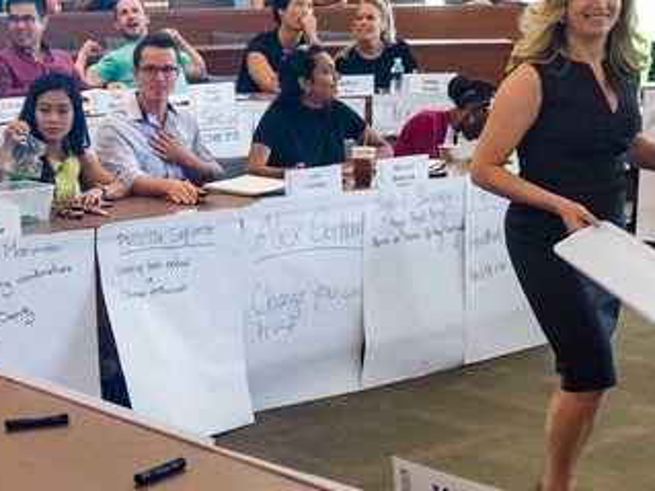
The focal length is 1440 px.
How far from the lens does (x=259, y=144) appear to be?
16.6 feet

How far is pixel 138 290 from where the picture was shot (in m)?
4.19

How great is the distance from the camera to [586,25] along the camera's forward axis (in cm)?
331

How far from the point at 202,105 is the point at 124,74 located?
2.09ft

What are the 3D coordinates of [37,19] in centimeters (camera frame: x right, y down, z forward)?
(-129, -101, 634)

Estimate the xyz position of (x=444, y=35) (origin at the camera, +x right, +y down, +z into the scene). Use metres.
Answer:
(0.74, -1.33, 9.29)

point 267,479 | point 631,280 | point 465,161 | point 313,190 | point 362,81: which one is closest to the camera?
point 267,479

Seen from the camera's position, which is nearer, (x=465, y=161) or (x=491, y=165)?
(x=491, y=165)

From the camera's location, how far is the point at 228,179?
16.5 feet

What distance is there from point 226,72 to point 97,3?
135cm

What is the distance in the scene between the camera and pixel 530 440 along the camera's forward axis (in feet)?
14.8

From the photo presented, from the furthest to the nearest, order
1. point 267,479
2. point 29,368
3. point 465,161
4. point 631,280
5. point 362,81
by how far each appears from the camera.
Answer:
point 362,81 > point 465,161 > point 29,368 > point 631,280 > point 267,479

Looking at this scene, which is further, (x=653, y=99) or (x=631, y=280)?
(x=653, y=99)

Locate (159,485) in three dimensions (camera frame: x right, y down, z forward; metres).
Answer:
(-0.25, 0.35, 2.10)

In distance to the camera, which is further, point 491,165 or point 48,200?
point 48,200

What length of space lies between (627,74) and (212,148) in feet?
10.8

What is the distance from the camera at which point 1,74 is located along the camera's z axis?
6.35 meters

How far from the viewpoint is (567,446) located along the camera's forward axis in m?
3.40

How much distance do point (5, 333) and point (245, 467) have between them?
1.86m

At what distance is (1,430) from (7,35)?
5564 millimetres

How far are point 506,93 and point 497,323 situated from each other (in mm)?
2244

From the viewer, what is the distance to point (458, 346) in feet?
17.3

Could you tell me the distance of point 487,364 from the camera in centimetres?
537
